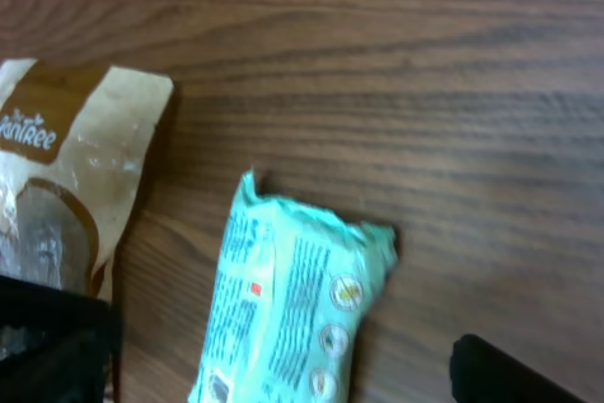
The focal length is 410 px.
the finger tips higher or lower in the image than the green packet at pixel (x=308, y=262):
lower
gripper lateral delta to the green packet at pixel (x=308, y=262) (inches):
0.3 to the right
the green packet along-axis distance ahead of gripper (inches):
2.5
